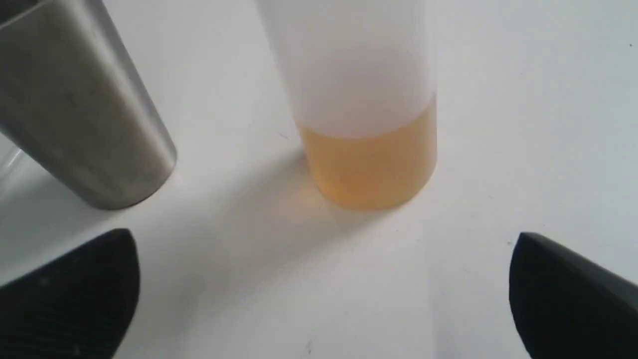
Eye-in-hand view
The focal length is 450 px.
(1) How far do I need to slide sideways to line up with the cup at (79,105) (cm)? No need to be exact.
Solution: 11 cm left.
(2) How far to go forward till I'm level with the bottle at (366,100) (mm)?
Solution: Looks like 57 mm.
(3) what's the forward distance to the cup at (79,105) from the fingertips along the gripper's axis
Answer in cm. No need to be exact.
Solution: 9 cm from the fingertips.
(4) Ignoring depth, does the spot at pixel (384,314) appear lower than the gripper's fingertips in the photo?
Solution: Yes.
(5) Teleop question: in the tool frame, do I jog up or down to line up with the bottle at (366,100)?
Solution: It's up in the gripper's frame.
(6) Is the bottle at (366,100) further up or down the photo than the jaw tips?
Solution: The bottle at (366,100) is further up in the photo.
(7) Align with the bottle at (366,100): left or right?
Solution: The answer is right.
